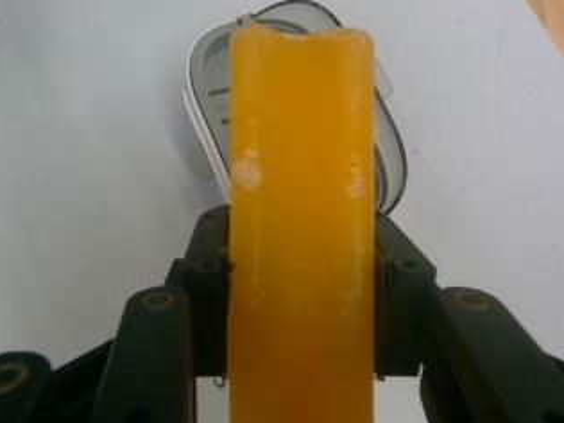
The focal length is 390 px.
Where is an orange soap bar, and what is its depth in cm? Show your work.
Pixel: (301, 228)
Edge pixels: (230, 226), (373, 226)
Size in the image = 373 - 230 = 143 px
Physical size ~ 3.0 cm
Distance from the camera = focal length * physical size / size in the image = 390 * 3.0 / 143 = 8.2 cm
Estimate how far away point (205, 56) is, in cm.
18.9
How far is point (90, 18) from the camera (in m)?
0.24
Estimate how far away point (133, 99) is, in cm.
23.6
